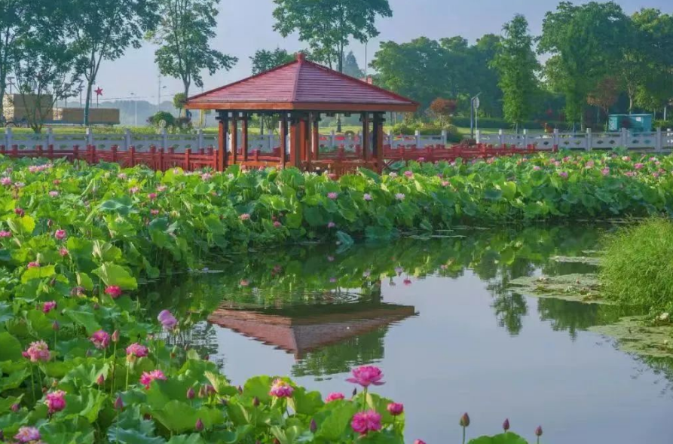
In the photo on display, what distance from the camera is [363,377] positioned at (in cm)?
462

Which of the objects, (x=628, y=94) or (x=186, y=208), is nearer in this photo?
(x=186, y=208)

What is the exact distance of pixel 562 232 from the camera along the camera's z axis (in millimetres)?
18780

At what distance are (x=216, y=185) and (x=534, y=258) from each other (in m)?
4.60

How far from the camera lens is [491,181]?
1984 cm

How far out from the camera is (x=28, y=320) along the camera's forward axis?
6.88 m

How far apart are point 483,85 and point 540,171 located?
56.4m

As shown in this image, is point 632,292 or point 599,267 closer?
point 632,292

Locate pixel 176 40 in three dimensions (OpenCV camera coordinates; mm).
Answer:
(-8095, -9202, 57359)

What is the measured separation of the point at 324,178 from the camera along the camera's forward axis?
18.0m

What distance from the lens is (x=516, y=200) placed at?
19.7 m

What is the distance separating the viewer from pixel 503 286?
518 inches

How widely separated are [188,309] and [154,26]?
149 ft

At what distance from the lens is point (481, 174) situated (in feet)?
71.0

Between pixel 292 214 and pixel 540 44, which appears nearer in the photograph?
pixel 292 214

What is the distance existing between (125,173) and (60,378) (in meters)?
11.3

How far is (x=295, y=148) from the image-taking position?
22.1 meters

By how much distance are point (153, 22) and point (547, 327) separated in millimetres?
46843

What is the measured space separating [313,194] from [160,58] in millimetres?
42031

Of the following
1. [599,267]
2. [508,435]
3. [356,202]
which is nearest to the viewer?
[508,435]

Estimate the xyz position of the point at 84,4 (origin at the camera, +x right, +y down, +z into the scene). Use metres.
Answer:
(-11.64, -10.04, 52.33)

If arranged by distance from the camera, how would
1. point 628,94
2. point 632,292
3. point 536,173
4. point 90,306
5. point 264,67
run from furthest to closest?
point 628,94 → point 264,67 → point 536,173 → point 632,292 → point 90,306

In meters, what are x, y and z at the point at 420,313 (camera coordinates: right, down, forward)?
(0.85, 0.94, 11.54)
